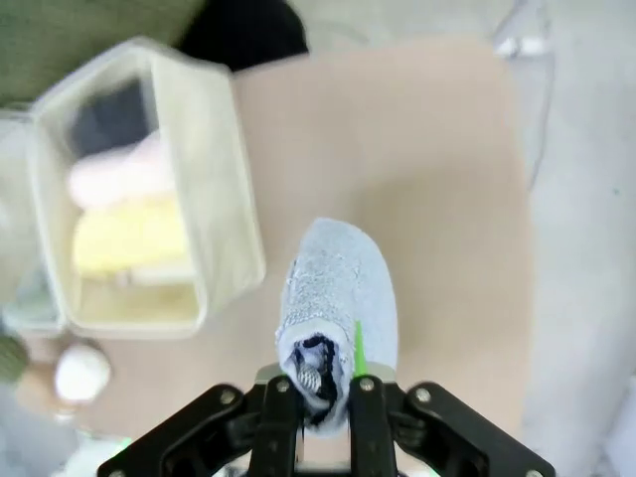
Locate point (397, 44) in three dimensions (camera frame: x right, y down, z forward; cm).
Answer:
(8.3, -22.3, 35.1)

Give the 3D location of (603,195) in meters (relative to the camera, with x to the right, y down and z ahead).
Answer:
(1.091, -0.198, 1.095)

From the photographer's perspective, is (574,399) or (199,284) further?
(574,399)

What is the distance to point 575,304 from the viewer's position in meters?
1.204

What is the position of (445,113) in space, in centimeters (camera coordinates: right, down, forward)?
(13.3, -14.4, 36.0)

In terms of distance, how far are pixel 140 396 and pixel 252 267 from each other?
0.363m

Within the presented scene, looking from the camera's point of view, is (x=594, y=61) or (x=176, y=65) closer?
(x=176, y=65)

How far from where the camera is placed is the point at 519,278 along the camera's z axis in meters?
0.384

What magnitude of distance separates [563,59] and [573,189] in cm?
50.4

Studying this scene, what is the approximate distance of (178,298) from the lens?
1.260 feet

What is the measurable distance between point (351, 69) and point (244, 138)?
0.146 metres

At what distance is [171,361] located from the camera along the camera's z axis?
1.650 feet

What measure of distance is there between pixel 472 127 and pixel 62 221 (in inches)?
19.37

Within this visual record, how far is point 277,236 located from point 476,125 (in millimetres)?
261

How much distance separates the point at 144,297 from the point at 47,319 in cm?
15.1

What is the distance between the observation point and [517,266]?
382mm

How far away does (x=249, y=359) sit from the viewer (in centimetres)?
47.3

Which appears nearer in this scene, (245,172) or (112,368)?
(245,172)

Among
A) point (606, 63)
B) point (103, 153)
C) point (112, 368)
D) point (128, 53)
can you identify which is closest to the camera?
point (128, 53)

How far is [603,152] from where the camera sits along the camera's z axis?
3.480 feet

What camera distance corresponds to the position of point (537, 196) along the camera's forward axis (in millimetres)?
1157

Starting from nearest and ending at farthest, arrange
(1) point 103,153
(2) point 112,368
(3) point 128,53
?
(3) point 128,53 → (1) point 103,153 → (2) point 112,368

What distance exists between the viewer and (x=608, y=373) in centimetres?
122.6
